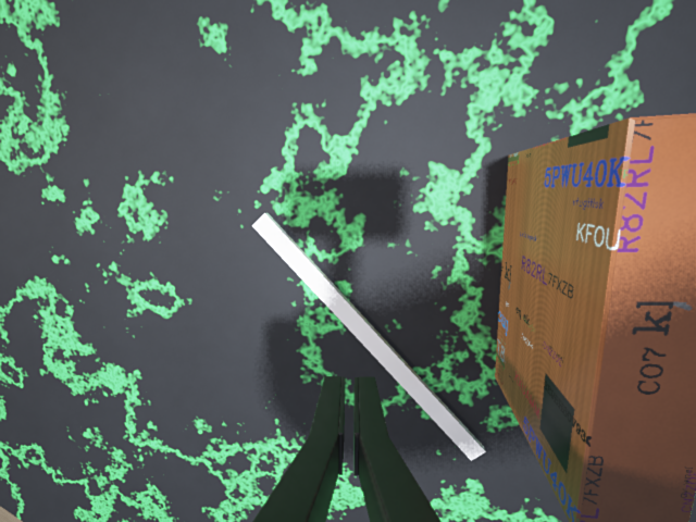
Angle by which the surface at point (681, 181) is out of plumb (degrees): 90
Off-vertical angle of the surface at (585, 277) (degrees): 0
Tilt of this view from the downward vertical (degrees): 15
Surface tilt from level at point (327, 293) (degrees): 1
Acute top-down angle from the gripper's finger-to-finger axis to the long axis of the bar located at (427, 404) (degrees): 46
